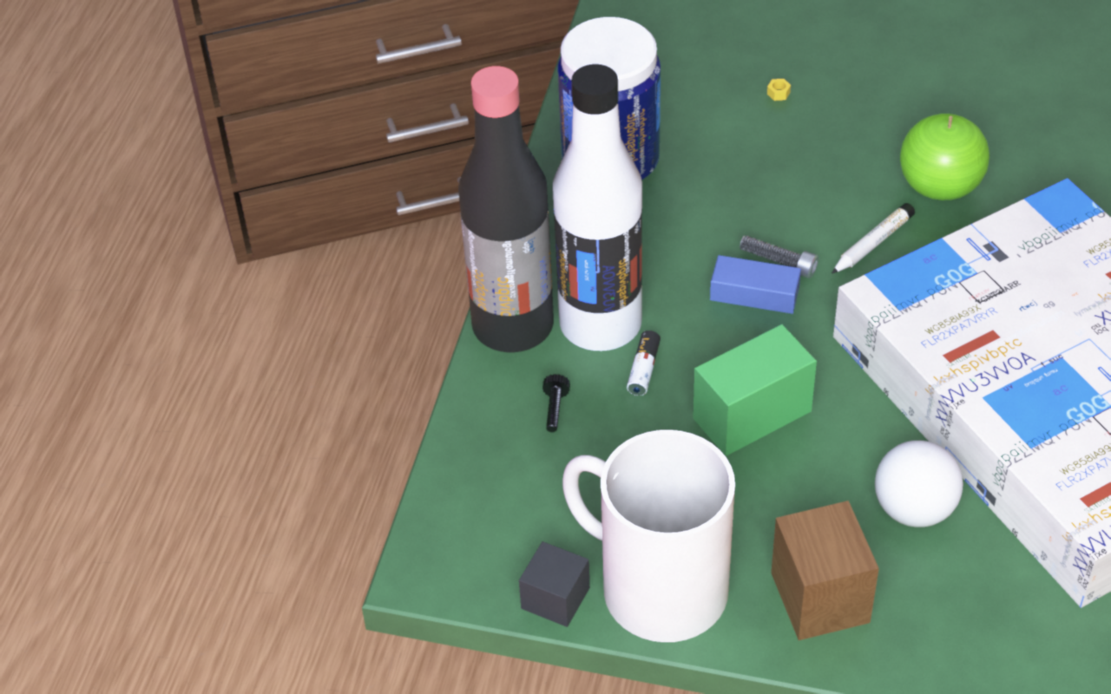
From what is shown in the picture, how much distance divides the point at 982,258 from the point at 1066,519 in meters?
0.227

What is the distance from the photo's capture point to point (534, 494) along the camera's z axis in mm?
1335

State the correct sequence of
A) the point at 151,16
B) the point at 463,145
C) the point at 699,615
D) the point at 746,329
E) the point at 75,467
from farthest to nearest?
1. the point at 151,16
2. the point at 463,145
3. the point at 75,467
4. the point at 746,329
5. the point at 699,615

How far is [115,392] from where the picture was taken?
2419 millimetres

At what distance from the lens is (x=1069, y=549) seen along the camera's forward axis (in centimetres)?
124.3

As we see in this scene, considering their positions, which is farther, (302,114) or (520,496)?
(302,114)

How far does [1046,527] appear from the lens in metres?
1.257

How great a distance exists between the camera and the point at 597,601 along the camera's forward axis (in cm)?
127.7

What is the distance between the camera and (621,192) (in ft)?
4.295

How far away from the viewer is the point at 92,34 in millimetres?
2866

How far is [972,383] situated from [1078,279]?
126 mm

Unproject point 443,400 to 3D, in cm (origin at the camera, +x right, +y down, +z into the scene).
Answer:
(-7.9, 3.8, 139.1)

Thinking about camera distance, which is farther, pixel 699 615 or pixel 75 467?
pixel 75 467

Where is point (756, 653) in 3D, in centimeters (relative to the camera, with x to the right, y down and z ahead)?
(12.7, 19.4, 124.7)

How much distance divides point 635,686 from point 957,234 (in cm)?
87.0

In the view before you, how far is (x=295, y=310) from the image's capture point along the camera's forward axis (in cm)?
249.8

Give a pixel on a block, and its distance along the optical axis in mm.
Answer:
(824,570), 1213 mm

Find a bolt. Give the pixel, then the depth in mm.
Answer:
(781, 255), 1453 mm

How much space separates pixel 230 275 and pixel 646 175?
1.133 metres
